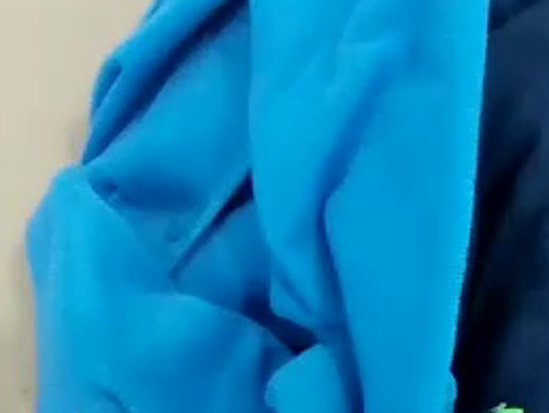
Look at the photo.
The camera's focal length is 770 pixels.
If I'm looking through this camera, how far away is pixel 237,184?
about 18 cm
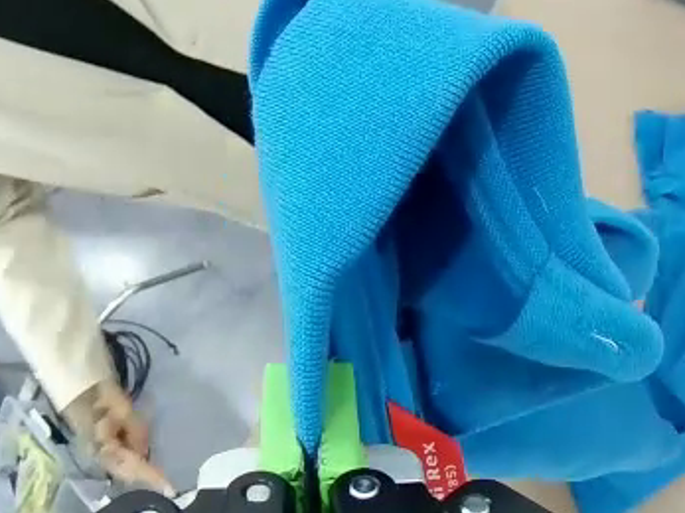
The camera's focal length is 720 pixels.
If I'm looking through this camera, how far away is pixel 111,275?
about 223 cm
